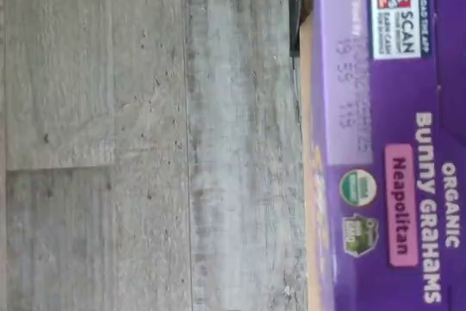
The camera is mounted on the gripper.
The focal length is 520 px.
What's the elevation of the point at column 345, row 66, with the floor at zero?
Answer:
0.275 metres
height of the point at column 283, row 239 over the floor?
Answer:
0.000 metres
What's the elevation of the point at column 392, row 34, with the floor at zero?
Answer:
0.276 metres
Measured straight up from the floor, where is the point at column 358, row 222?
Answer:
0.275 metres
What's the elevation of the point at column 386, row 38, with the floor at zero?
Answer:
0.276 metres
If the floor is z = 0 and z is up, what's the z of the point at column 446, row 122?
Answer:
0.277 metres
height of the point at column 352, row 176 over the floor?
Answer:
0.275 metres
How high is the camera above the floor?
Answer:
0.413 metres
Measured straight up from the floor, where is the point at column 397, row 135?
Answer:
0.276 metres
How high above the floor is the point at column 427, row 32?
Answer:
0.277 metres
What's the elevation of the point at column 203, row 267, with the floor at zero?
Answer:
0.000 metres
